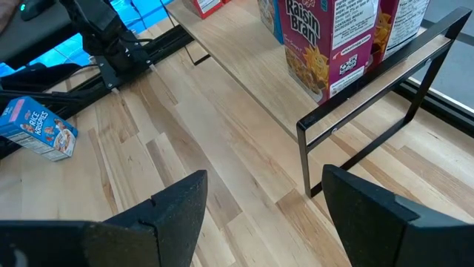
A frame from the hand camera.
**Question:** Quick one: gripper-relative move to the Raisin Bran box seen at (x=328, y=26), all three components?
(1) left: 4.7 centimeters, down: 6.7 centimeters, forward: 7.8 centimeters
(2) right: 4.7 centimeters, up: 6.7 centimeters, forward: 7.8 centimeters
(3) left: 4.7 centimeters, up: 6.7 centimeters, forward: 7.8 centimeters
(4) right: 4.7 centimeters, down: 6.7 centimeters, forward: 7.8 centimeters
**Answer:** (2)

